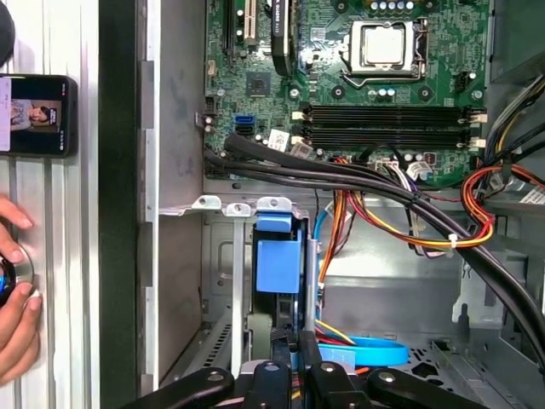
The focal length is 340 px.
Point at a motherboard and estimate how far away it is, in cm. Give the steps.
Pixel: (324, 80)
Endpoints: (205, 86), (483, 93)
Apparent span = √((483 - 205)² + (93 - 86)²) = 278 px
Actual span ≈ 24.6 cm
Depth = focal length × actual span / apparent span = 340 × 24.6 / 278 = 30.1 cm
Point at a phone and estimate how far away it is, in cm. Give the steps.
Pixel: (38, 104)
Endpoints: (38, 75), (38, 157)
Apparent span = 157 - 75 = 82 px
Actual span ≈ 8.0 cm
Depth = focal length × actual span / apparent span = 340 × 8.0 / 82 = 33.2 cm
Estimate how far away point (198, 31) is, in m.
0.29
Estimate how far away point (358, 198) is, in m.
0.25
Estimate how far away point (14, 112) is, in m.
0.33
